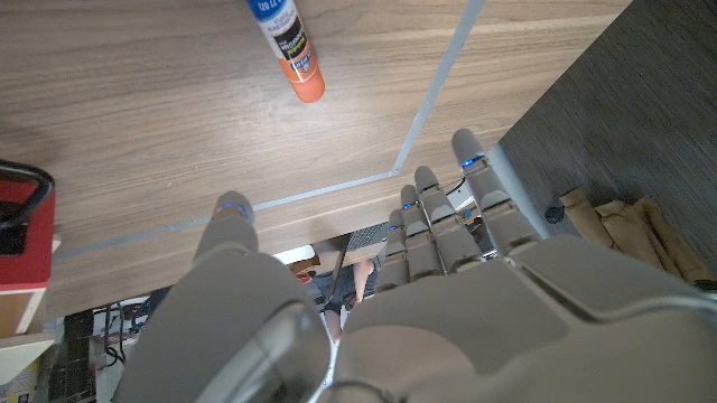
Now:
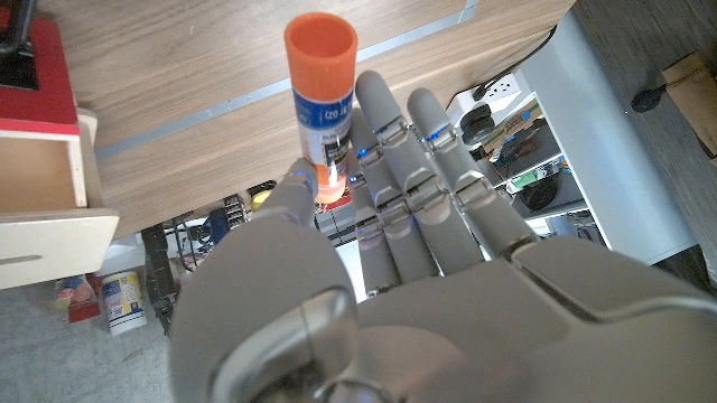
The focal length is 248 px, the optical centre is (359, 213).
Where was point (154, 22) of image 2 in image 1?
[138, 182]
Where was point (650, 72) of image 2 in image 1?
[554, 194]
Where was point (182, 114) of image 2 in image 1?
[144, 230]
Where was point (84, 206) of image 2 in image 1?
[23, 333]
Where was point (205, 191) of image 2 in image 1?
[152, 281]
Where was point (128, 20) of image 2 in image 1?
[116, 181]
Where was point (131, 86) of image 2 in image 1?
[103, 215]
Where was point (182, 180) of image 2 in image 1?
[129, 273]
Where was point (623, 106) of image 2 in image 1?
[540, 217]
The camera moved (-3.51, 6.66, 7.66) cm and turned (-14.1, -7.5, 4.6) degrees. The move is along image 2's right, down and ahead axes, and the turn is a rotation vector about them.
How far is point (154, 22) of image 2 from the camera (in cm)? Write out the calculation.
Match in image 1: (138, 182)
Lens distortion: small, but non-square pixels can throw off triangulation
Depth ≈ 21.1 cm
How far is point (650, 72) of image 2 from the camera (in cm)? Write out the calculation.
Match in image 1: (554, 194)
Lens distortion: small, but non-square pixels can throw off triangulation
Depth ≈ 111.3 cm
